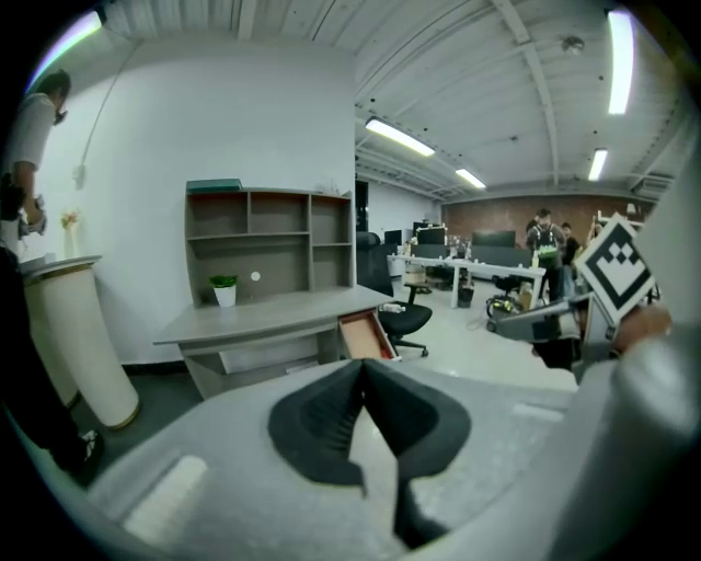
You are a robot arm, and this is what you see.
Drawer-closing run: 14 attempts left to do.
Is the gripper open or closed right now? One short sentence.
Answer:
The gripper looks closed, with its fingertips together.
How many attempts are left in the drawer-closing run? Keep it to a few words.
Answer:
14 attempts left
For this image, determine the depth of pixel (308, 235). (Unit: metres) Tell me briefly.
Answer:
Maybe 0.860 metres.
Which is at less depth: pixel (399, 235) or the spot seen at (367, 335)? Tell me briefly.
Answer:
Going with the spot seen at (367, 335).
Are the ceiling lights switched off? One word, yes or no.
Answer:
No
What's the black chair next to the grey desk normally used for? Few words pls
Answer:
Sitting at a desk
